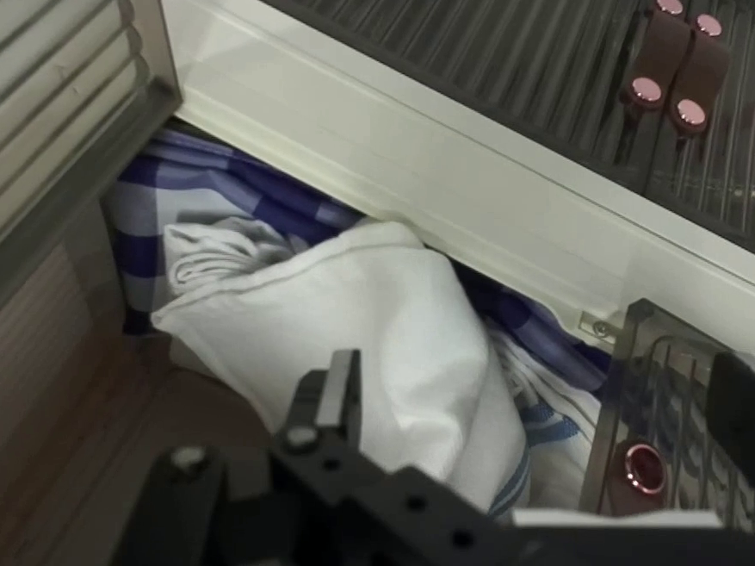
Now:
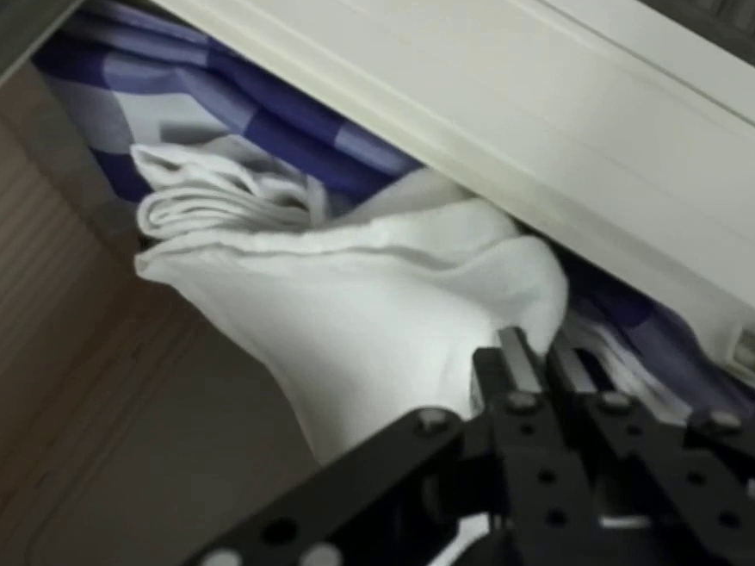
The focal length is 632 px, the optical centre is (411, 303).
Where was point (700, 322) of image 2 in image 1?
[558, 309]
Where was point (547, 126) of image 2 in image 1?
[454, 196]
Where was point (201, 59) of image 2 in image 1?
[224, 164]
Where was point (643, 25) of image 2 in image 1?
[504, 138]
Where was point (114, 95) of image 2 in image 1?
[155, 191]
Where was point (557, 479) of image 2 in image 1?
on the gripper
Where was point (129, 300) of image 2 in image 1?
[99, 378]
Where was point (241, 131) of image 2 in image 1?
[251, 210]
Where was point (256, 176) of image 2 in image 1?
[255, 242]
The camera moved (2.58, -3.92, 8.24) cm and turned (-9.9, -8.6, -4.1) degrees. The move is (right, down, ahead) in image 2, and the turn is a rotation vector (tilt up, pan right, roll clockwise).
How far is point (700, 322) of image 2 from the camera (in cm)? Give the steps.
In image 1: (558, 309)
Lens distortion: small
With the camera's turn undone = (558, 309) rotated by (9.9, 8.6, 4.1) degrees = (668, 211)
Shift in y = 211 - 322 = -111 px
Pixels from centre = 211 - 303 = -92 px
Depth = (focal length * move down - pixels from centre * move ahead) / shift = (632 * (-3.92) - (-92) * 8.24) / (-111) = (-2477.44 - (-758.08)) / (-111) = -1719.36 / (-111) = 15.5 cm
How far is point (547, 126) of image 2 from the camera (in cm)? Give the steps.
In image 1: (454, 196)
Lens distortion: small
With the camera's turn undone = (454, 196) rotated by (9.9, 8.6, 4.1) degrees = (568, 82)
Shift in y = 82 - 126 = -44 px
Pixels from centre = 82 - 303 = -221 px
Depth = (focal length * move down - pixels from centre * move ahead) / shift = (632 * (-3.92) - (-221) * 8.24) / (-44) = (-2477.44 - (-1821.04)) / (-44) = -656.4 / (-44) = 14.9 cm
